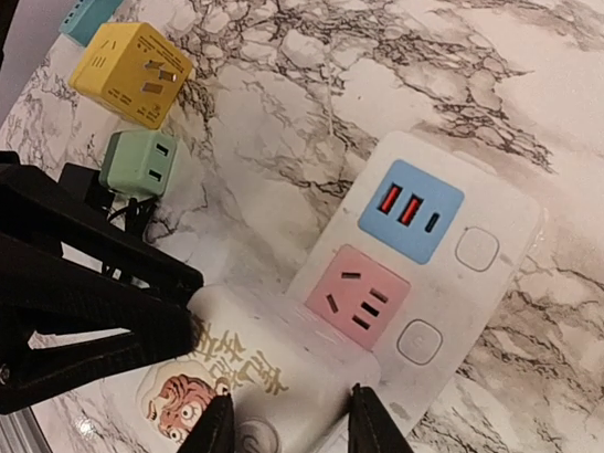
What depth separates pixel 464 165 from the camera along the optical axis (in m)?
0.145

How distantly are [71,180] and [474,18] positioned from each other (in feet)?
0.980

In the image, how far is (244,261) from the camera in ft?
0.682

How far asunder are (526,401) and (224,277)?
16.8 cm

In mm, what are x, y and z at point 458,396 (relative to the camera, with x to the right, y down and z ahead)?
(71, 76, 151)

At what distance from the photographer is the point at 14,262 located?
75mm

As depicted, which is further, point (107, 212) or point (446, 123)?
point (107, 212)

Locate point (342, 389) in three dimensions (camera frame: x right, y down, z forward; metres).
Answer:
(0.011, 0.042, 0.093)

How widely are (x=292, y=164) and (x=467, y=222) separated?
0.345ft

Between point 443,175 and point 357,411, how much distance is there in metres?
0.101

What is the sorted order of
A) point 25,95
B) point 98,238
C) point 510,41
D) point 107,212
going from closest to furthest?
point 98,238 → point 510,41 → point 107,212 → point 25,95

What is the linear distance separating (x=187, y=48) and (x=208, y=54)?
28mm

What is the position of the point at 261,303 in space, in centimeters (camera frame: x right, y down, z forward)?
(-1.3, 2.4, 11.6)

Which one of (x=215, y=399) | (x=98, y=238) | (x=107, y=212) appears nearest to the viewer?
(x=215, y=399)

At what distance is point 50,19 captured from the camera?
0.430 meters

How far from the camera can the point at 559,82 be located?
16.2 centimetres

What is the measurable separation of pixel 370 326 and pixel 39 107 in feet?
1.443

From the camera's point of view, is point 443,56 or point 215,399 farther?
point 443,56

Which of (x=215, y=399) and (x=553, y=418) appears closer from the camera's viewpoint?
(x=215, y=399)

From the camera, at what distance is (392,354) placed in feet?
0.456

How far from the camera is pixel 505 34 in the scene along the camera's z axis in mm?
178

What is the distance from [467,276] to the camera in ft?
0.444

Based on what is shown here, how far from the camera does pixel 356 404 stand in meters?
0.086
